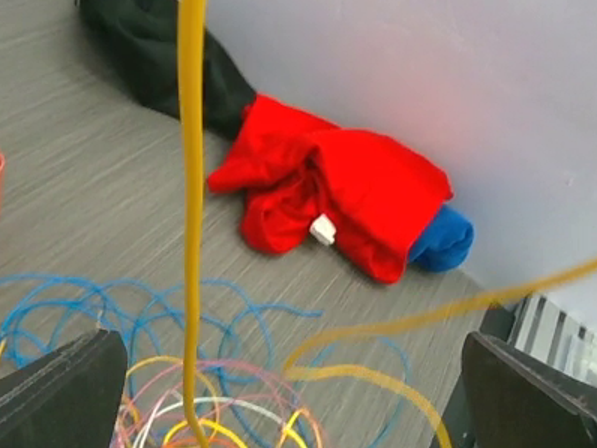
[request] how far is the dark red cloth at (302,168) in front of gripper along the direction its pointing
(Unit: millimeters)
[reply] 350 millimeters
